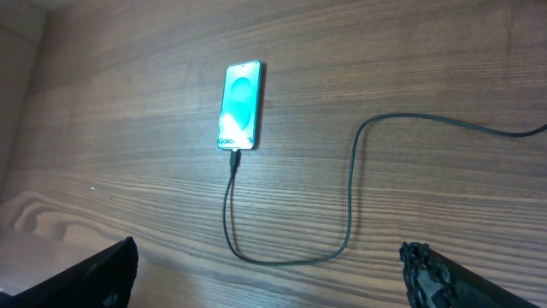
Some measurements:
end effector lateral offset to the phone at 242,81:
Left: 4.9 cm.
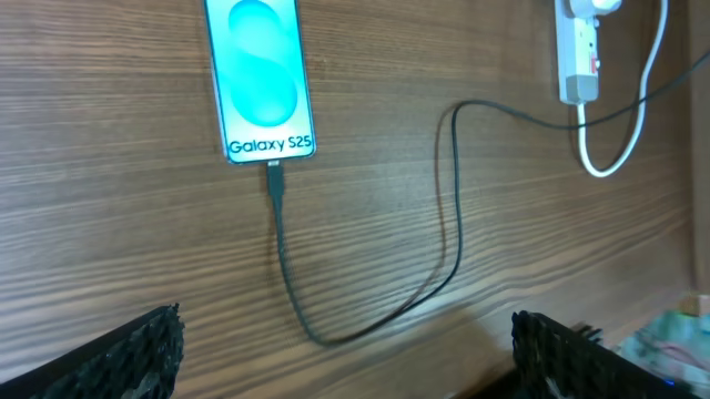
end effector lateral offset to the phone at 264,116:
Left: 6.8 cm.
